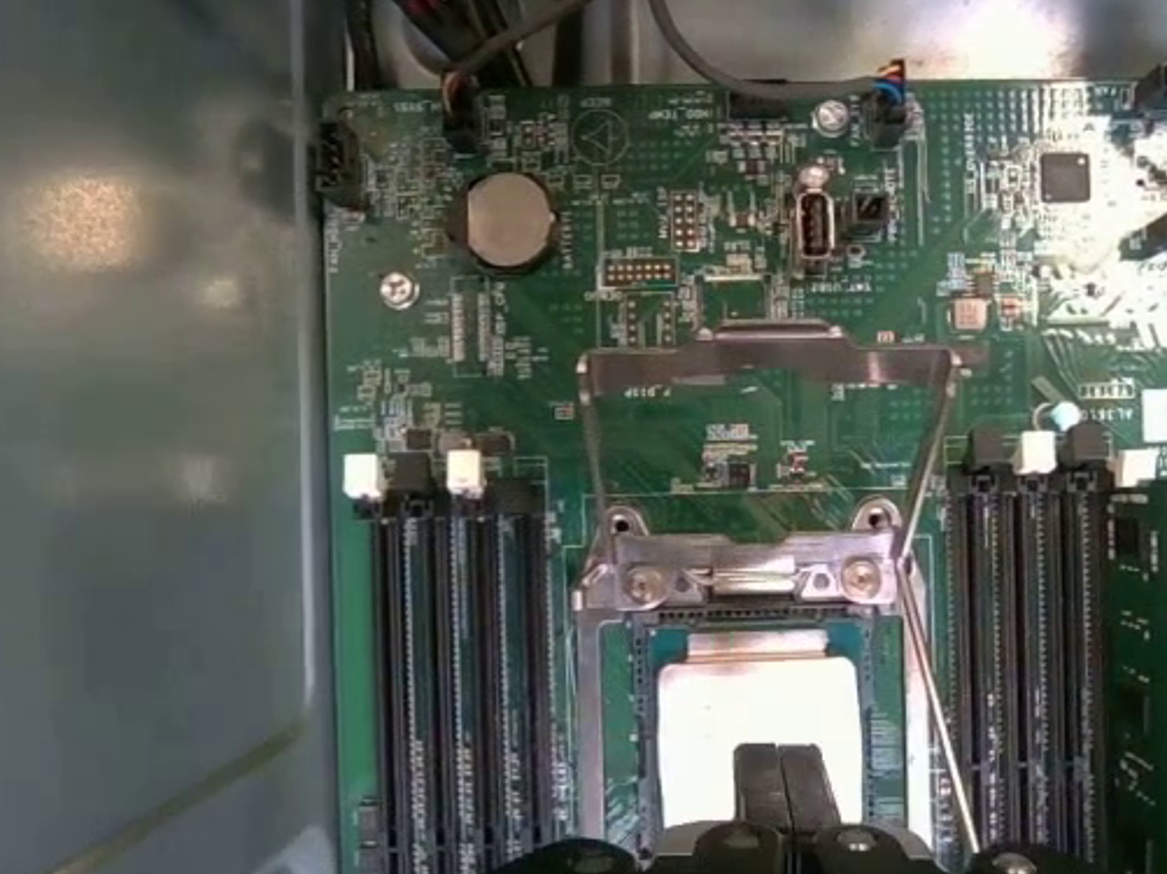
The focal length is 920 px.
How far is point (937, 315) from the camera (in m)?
0.201
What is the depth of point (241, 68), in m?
0.168
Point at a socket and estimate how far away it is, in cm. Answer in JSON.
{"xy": [746, 581], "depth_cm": 19.5}
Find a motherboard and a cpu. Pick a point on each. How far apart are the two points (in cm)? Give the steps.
Motherboard: at (665, 222), depth ~ 20.0 cm
Cpu: at (755, 702), depth ~ 19.2 cm
Gap across the image ~ 10.5 cm
Depth gap = 20.0 - 19.2 = 0.8 cm
Distance = sqrt(gap across the image**2 + depth gap**2) = sqrt(10.5**2 + 0.8**2) = 10.5 cm
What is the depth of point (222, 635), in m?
0.158
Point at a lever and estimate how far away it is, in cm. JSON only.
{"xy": [942, 712], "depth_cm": 19.9}
